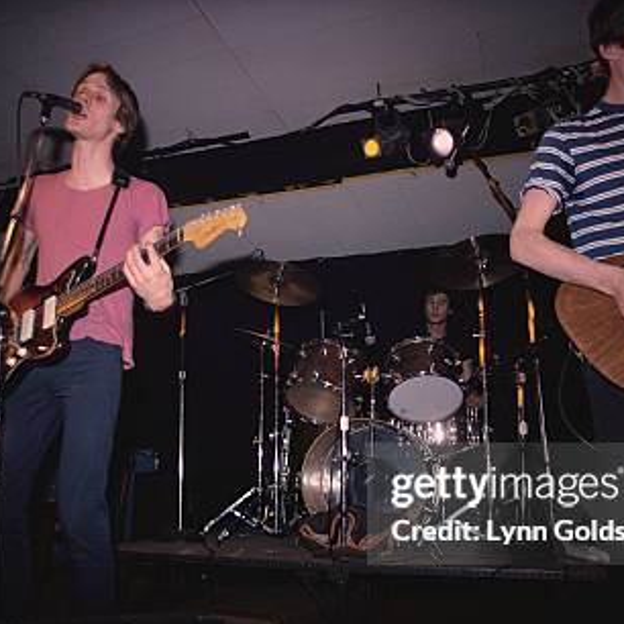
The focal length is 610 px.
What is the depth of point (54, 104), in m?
2.477
